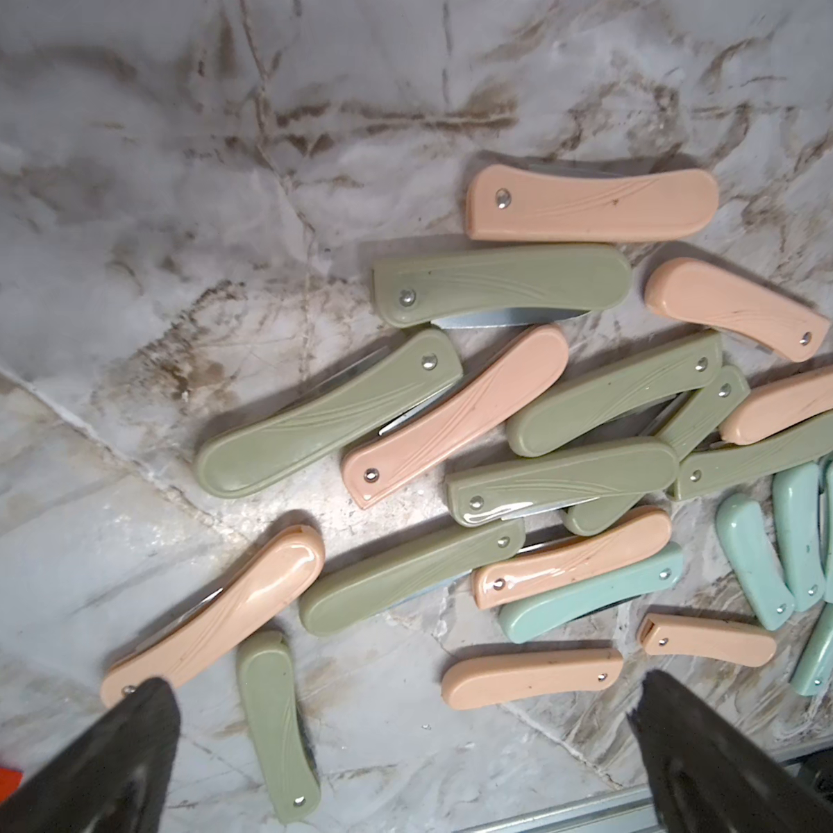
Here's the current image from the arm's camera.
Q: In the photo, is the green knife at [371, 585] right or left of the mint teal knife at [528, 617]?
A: left
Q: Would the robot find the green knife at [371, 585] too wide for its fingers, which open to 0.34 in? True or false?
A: true
